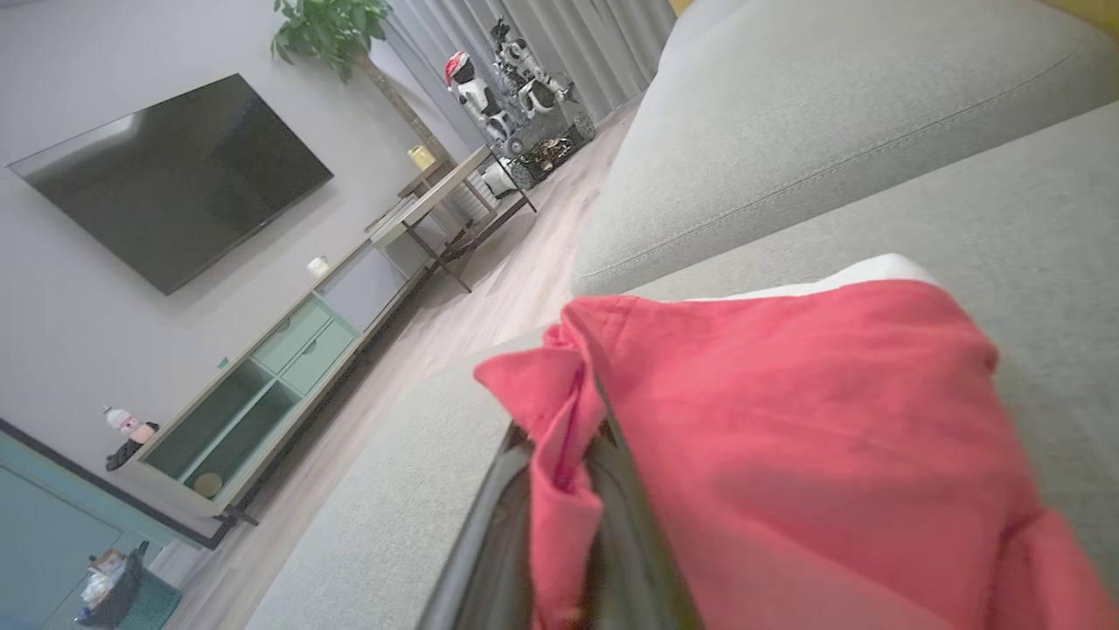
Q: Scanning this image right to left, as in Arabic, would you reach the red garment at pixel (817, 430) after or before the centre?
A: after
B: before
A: B
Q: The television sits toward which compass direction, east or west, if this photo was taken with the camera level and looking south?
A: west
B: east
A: B
